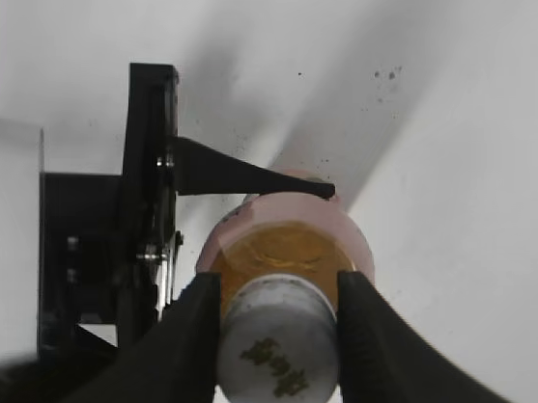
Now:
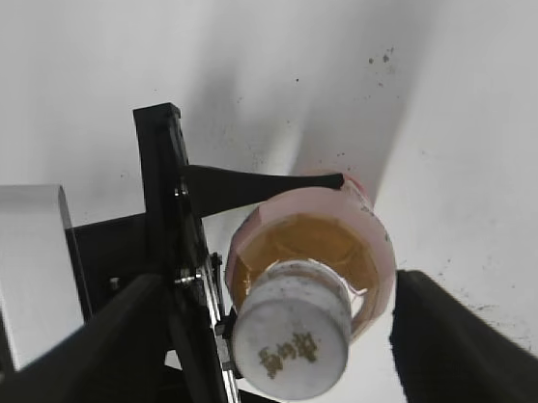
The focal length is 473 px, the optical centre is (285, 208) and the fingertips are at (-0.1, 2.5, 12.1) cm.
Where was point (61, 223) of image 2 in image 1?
[37, 172]
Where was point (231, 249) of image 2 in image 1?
[210, 238]
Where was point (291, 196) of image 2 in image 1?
[286, 198]
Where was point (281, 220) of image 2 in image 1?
[276, 224]
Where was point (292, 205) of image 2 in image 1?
[287, 210]
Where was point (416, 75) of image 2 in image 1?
[416, 100]
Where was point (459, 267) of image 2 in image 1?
[410, 299]
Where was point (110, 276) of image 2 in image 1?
[69, 235]
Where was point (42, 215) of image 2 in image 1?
[18, 158]
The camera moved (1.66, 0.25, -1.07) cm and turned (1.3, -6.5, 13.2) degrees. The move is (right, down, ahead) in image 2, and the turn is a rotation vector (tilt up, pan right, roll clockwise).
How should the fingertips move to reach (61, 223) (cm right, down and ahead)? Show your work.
In image 1: (37, 172)
Lens distortion: small
Corrected for the turn = (37, 172) rotated by (-1.3, 6.5, -13.2) degrees = (101, 233)
Parallax in x = 101 - 61 = 40 px
Pixels from centre = 101 - 285 = -184 px
Depth = (focal length · move right - pixels from centre · move ahead) / parallax = (473 · 1.66 - (-184) · (-1.07)) / 40 = (785.18 - 196.88) / 40 = 588.3 / 40 = 14.7 cm
Right of the camera = (x - centre x) · depth / focal length = (61 - 285) · 14.7 / 473 = -7.0 cm
Down from the camera = (y - centre y) · depth / focal length = (223 - 208) · 14.7 / 473 = 0.5 cm
From the fingertips = (right, down, depth) - fingertips = (-7.0, 0.5, 14.7) - (-0.1, 2.5, 12.1) = (-6.9, -2.0, 2.6) cm
Between the fingers? no
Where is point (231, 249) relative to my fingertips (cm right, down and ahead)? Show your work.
In image 1: (210, 238)
Lens distortion: small
Corrected for the turn = (210, 238) rotated by (-1.3, 6.5, -13.2) degrees = (274, 258)
Parallax in x = 274 - 231 = 43 px
Pixels from centre = 274 - 285 = -11 px
Depth = (focal length · move right - pixels from centre · move ahead) / parallax = (473 · 1.66 - (-11) · (-1.07)) / 43 = (785.18 - 11.77) / 43 = 773.41 / 43 = 18.0 cm
Right of the camera = (x - centre x) · depth / focal length = (231 - 285) · 18.0 / 473 = -2.1 cm
Down from the camera = (y - centre y) · depth / focal length = (249 - 208) · 18.0 / 473 = 1.6 cm
From the fingertips = (right, down, depth) - fingertips = (-2.1, 1.6, 18.0) - (-0.1, 2.5, 12.1) = (-2.0, -0.9, 5.9) cm
Between the fingers? no
